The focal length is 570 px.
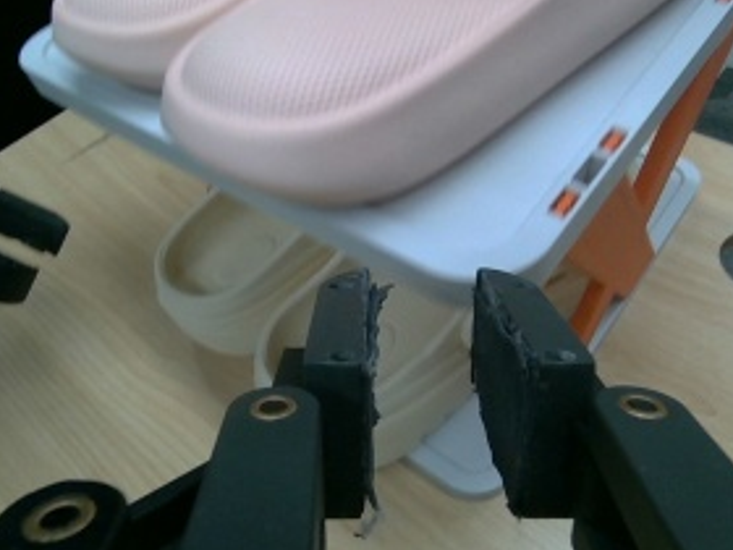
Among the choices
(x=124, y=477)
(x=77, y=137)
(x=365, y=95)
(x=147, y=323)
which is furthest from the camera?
(x=77, y=137)

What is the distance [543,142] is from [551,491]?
10.6 cm

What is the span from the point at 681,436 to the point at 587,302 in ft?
0.590

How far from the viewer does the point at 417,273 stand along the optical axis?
0.454 feet

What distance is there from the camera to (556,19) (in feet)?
0.483

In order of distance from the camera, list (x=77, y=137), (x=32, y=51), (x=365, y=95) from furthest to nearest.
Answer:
(x=77, y=137)
(x=32, y=51)
(x=365, y=95)

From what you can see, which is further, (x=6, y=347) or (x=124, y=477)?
(x=6, y=347)

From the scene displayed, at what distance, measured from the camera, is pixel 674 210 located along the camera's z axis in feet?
1.110

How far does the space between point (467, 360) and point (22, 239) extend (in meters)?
0.253

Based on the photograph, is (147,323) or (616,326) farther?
(147,323)

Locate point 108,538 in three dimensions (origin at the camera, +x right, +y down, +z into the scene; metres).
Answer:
(-0.024, 0.025, 0.054)

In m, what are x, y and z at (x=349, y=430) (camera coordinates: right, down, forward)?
(-0.002, 0.021, 0.076)

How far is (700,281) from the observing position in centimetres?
31.8

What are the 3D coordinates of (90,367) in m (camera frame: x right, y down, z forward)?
(-0.169, 0.057, 0.350)

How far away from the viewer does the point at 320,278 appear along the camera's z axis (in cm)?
27.8

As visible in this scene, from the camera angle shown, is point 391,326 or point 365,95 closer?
point 365,95

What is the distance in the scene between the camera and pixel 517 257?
12.5cm

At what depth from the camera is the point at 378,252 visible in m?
0.145

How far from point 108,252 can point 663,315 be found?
0.364 m

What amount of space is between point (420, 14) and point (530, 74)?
0.110 ft

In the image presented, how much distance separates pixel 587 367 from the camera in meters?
0.072

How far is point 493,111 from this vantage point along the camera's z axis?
0.149 meters
